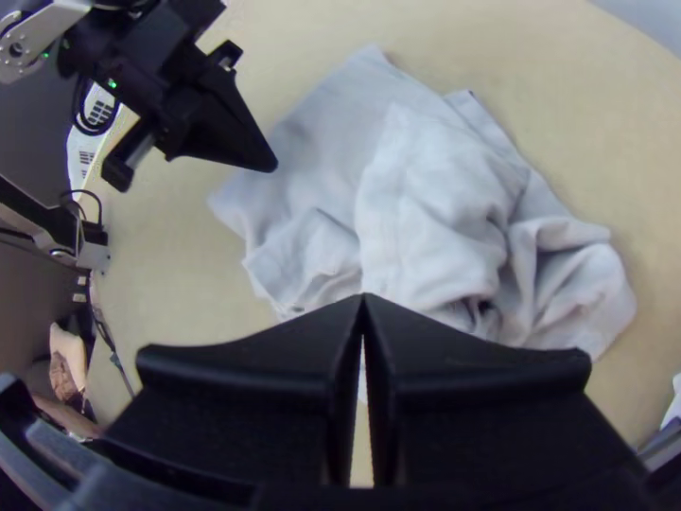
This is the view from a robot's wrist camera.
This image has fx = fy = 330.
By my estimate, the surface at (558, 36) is 19 centimetres from the camera.
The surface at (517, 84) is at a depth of 21 centimetres.
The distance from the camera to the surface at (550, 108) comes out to 20 centimetres.
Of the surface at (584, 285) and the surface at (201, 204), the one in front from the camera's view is the surface at (584, 285).
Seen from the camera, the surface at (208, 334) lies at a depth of 33 centimetres.
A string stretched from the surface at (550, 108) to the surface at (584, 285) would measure 14 centimetres.
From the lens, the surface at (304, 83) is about 31 centimetres away.
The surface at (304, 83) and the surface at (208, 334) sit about 29 centimetres from each other.
